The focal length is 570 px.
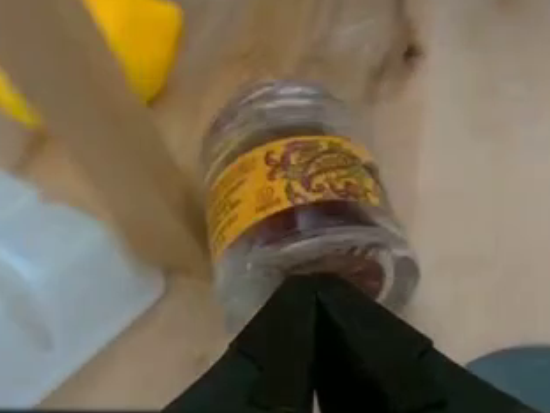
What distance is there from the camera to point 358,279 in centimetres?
10.8

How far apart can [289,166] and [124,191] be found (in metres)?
0.037

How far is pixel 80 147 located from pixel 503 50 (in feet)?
0.412

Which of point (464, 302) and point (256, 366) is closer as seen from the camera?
point (256, 366)

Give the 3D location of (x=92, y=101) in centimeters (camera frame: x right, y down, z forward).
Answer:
(-3.3, -1.9, 10.2)

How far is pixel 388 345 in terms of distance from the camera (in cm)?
7.4

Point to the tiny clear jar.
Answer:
(295,191)

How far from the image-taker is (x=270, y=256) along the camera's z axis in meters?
0.103

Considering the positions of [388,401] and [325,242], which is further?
[325,242]

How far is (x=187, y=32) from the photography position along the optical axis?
214 millimetres

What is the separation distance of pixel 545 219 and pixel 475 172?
0.81 inches

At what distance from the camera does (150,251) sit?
5.46 inches

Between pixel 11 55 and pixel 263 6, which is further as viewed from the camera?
pixel 263 6

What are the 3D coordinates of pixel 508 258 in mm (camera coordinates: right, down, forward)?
(51, 11, 127)

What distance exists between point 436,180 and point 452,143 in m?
0.013

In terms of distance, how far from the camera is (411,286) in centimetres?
11.3

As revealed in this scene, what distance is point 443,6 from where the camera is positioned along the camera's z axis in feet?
0.630

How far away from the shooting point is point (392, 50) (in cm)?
18.3
